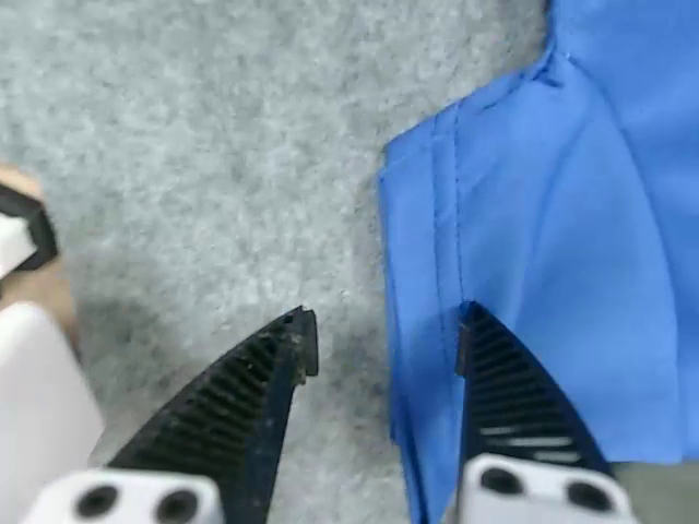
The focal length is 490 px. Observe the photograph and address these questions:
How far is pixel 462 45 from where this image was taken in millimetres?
113

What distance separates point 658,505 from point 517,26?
6.09 inches

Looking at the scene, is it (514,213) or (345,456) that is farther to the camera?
(345,456)

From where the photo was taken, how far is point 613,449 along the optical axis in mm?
150

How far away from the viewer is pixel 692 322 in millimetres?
142

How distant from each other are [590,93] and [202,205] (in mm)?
99

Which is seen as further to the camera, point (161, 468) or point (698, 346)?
point (698, 346)

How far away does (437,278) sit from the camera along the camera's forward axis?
0.137 m

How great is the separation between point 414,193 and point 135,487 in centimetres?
8.9

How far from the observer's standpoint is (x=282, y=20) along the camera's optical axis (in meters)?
0.111

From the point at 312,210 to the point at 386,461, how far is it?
0.098 meters

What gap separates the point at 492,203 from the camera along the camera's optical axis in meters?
0.129

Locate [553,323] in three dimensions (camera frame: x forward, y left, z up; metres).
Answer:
(0.142, -0.060, -0.020)

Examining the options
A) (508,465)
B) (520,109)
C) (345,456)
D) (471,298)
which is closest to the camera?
(508,465)

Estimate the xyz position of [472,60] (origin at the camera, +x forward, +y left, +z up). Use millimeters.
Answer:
(115, -30, 45)

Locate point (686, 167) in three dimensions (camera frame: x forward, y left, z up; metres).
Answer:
(0.124, -0.085, 0.022)

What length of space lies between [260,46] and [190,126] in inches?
1.01

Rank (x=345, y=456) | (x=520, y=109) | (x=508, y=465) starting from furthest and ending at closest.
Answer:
(x=345, y=456) > (x=520, y=109) > (x=508, y=465)

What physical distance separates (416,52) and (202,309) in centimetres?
9.0

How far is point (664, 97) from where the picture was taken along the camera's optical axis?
11.6 centimetres

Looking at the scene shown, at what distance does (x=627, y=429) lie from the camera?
15.0 cm

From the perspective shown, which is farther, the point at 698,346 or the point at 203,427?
the point at 698,346

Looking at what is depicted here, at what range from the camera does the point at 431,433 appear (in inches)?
6.23
